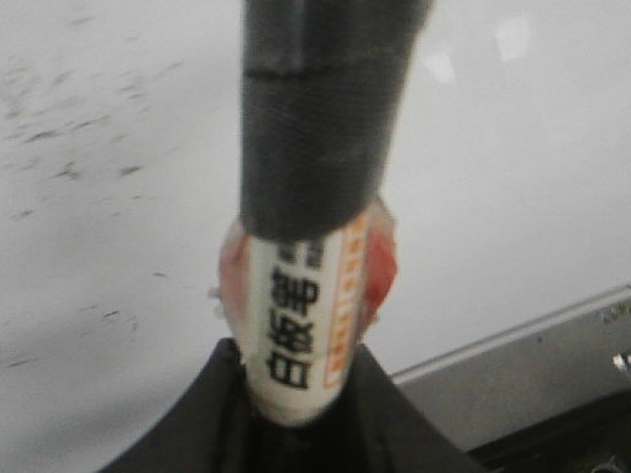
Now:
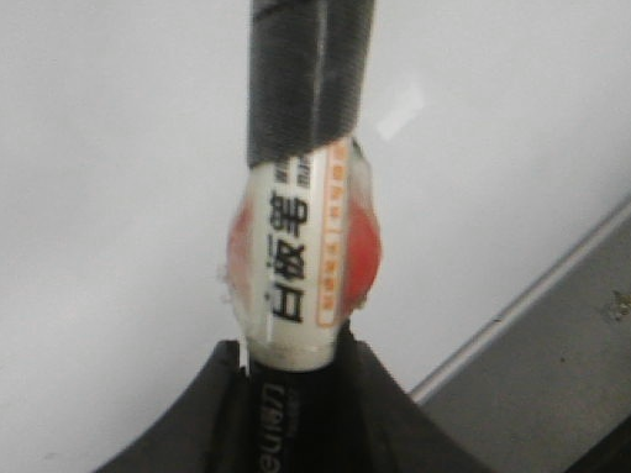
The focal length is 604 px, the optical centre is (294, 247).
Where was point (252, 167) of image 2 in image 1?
moved
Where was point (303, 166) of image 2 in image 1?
moved
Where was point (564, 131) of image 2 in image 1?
out of view
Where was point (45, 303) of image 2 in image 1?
hidden
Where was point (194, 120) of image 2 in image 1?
out of view
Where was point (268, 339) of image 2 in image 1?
moved
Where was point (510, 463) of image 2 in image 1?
[456, 413]
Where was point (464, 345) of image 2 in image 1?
[584, 294]
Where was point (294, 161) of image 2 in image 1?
moved
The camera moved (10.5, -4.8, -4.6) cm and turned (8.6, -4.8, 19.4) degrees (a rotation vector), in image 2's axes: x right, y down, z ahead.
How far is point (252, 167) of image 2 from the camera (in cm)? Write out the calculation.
Same point in image 1: it moved, so can't triangulate
Estimated depth ≈ 9.5 cm
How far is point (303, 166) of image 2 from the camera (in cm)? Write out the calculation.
Same point in image 1: it moved, so can't triangulate
Estimated depth ≈ 9.0 cm
